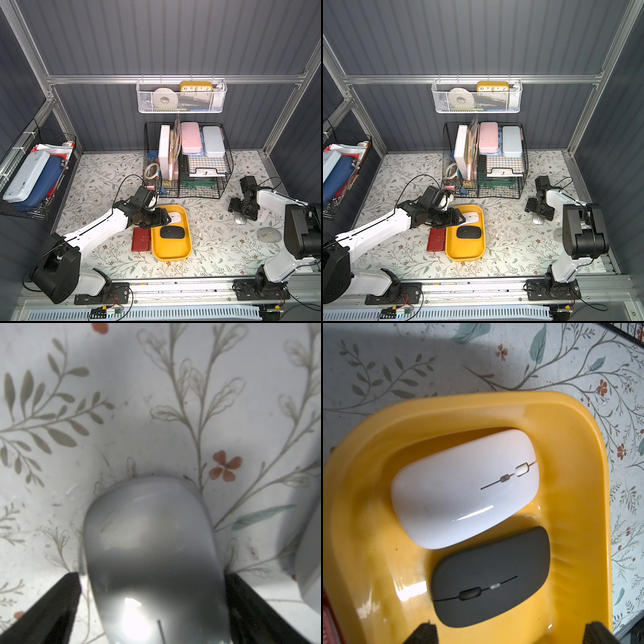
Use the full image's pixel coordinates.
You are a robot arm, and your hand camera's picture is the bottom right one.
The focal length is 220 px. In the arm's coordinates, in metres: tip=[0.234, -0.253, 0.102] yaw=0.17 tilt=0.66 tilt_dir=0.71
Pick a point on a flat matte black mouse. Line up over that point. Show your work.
Flat matte black mouse: pixel (489, 576)
Going straight down, the gripper lands at: (454, 576)
Offset right in the image ≈ 0.024 m
Offset up in the image ≈ -0.003 m
Image right, in the arm's axes = (cos(yaw), sin(yaw)) = (cos(0.17), sin(0.17)) = (0.986, 0.169)
Image up, in the arm's axes = (-sin(yaw), cos(yaw)) = (-0.169, 0.986)
Move = offset right × image right + offset up × image up = 0.024 × (0.986, 0.169) + (-0.003) × (-0.169, 0.986) = (0.024, 0.001) m
New position = tip + move = (0.234, -0.253) + (0.024, 0.001) = (0.258, -0.252) m
Length of the move = √(0.024² + 0.001²) = 0.024 m
Lined up before moving (within 0.02 m)? 0.024 ≥ 0.02, so no
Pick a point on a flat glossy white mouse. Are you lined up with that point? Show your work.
Flat glossy white mouse: pixel (462, 490)
Going straight down, the gripper lands at: (454, 576)
Offset right in the image ≈ 0.005 m
Offset up in the image ≈ 0.055 m
Image right, in the arm's axes = (cos(yaw), sin(yaw)) = (cos(0.17), sin(0.17)) = (0.986, 0.169)
Image up, in the arm's axes = (-sin(yaw), cos(yaw)) = (-0.169, 0.986)
Move = offset right × image right + offset up × image up = 0.005 × (0.986, 0.169) + 0.055 × (-0.169, 0.986) = (-0.004, 0.055) m
New position = tip + move = (0.234, -0.253) + (-0.004, 0.055) = (0.230, -0.198) m
Length of the move = √((-0.004)² + 0.055²) = 0.055 m
Lined up (within 0.02 m)? 0.055 ≥ 0.02, so no
